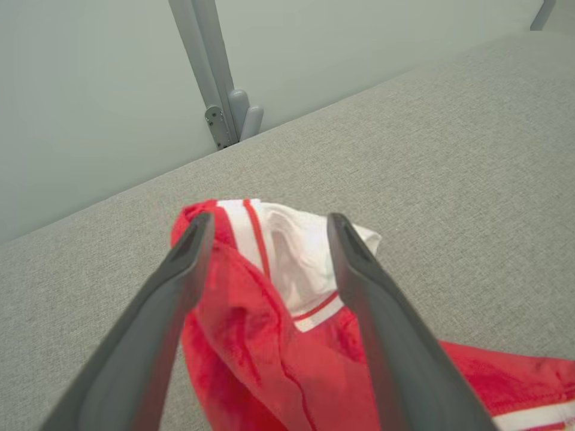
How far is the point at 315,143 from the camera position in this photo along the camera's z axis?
254mm

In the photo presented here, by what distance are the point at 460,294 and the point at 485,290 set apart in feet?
0.060

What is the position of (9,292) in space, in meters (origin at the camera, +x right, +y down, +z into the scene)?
(-0.206, 0.058, 0.196)

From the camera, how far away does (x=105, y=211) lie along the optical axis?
233 millimetres

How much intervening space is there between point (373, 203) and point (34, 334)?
0.256 meters

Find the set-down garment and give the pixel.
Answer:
[250,336]

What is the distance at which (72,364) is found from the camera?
0.174m

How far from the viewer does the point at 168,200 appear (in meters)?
0.235

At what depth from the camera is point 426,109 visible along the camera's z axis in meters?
0.291

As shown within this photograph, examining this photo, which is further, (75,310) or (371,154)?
(371,154)

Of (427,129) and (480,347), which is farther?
(427,129)

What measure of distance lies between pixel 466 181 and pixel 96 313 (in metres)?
0.296

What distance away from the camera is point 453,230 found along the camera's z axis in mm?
227

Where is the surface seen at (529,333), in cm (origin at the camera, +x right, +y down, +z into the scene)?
(15.1, 7.4, 19.2)

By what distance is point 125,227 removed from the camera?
0.727ft

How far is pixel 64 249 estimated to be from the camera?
0.211m
